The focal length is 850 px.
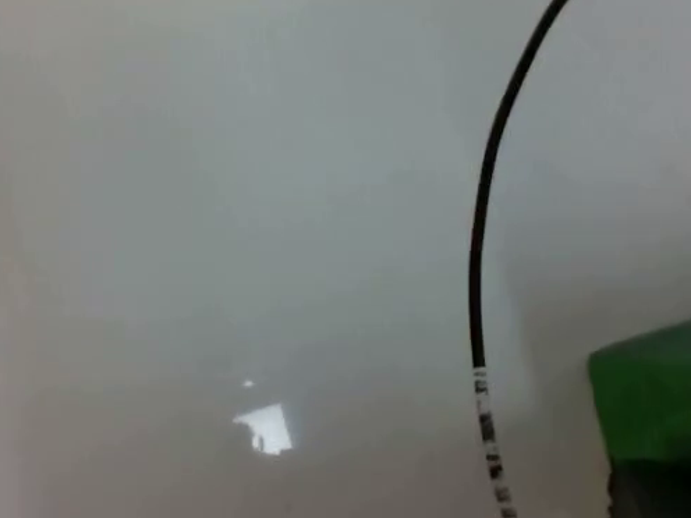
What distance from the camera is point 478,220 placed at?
0.14 meters

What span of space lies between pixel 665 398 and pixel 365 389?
4.5 cm

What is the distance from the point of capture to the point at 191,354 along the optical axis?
0.13 m

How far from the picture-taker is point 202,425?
0.13 metres

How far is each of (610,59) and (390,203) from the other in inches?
2.10

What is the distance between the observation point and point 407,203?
14.3cm

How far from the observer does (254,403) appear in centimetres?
13.0

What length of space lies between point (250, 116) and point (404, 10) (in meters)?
0.03

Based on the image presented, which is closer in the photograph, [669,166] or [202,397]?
[202,397]

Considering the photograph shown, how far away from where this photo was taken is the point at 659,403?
0.13 metres

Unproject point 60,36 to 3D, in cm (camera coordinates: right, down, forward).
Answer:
(-4.2, -3.2, 12.7)

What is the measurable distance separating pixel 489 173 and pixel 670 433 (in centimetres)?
5.1

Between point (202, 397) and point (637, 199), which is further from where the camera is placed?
point (637, 199)

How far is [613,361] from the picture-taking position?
0.14 metres

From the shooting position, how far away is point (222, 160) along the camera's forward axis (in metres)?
0.13

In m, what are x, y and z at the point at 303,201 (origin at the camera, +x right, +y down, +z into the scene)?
(-0.007, -0.009, 0.137)
